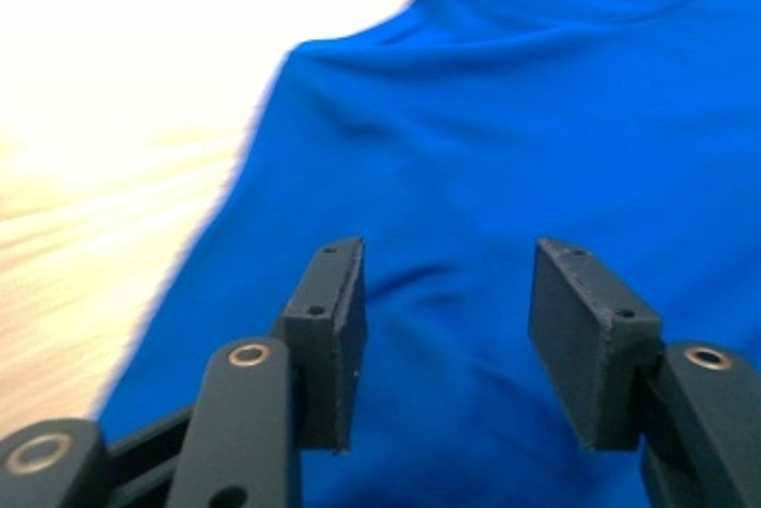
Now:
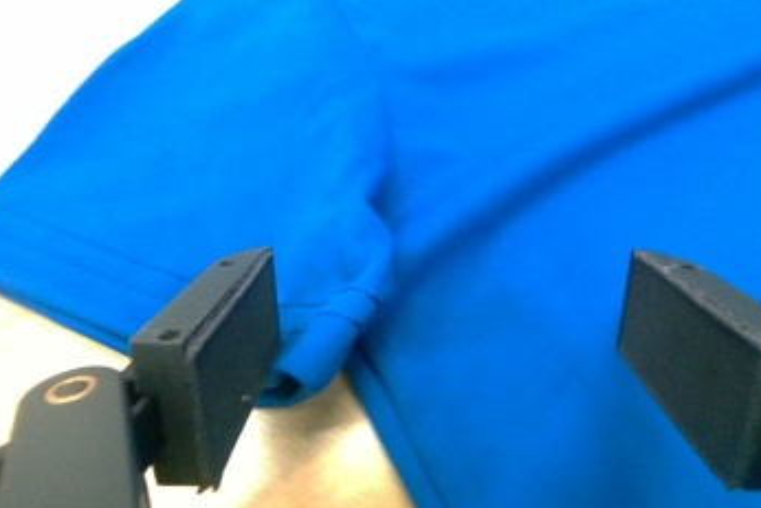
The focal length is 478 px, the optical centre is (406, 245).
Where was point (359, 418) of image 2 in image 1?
hidden
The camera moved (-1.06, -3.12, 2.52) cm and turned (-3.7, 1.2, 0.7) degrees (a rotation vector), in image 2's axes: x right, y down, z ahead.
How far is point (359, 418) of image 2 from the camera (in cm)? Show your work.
Match in image 1: hidden, so can't triangulate
Depth ~ 10.7 cm
